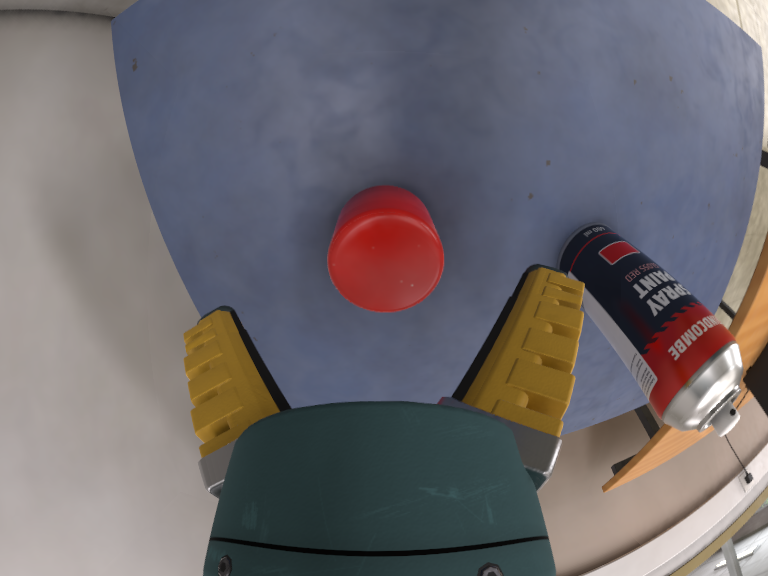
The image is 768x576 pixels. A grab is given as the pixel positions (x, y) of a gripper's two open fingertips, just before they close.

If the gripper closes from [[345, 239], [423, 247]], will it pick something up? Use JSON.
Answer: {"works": false, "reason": "too_narrow"}

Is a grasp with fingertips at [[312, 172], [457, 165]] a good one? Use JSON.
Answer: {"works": false, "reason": "slips"}

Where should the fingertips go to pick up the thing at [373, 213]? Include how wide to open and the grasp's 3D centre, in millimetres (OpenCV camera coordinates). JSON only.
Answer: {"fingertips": [[316, 245], [452, 240]], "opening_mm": 85, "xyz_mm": [0, -28, 184]}

